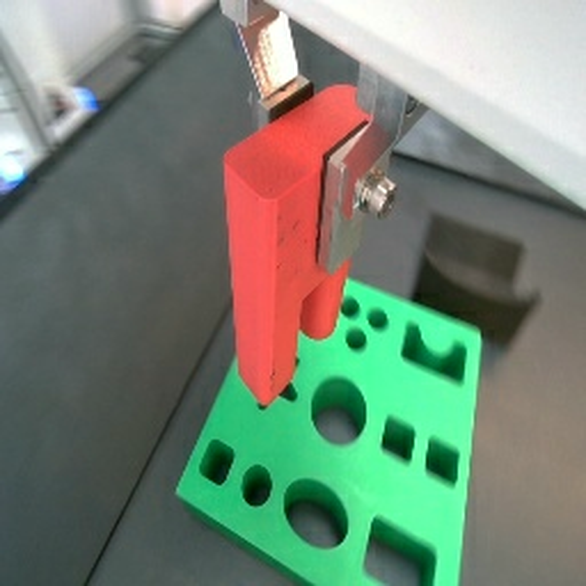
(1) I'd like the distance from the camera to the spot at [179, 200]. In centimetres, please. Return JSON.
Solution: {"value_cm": 42.5}
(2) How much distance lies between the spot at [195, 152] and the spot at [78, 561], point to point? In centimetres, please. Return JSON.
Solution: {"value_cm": 34.6}
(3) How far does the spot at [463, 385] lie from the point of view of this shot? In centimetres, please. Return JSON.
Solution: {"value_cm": 34.5}
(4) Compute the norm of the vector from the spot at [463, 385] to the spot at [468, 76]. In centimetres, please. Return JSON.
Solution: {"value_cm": 32.5}
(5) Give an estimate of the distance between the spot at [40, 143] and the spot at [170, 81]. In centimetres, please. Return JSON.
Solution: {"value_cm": 19.4}
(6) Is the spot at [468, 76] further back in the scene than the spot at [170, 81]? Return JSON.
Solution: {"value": false}
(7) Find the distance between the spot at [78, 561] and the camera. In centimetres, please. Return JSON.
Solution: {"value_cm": 31.5}
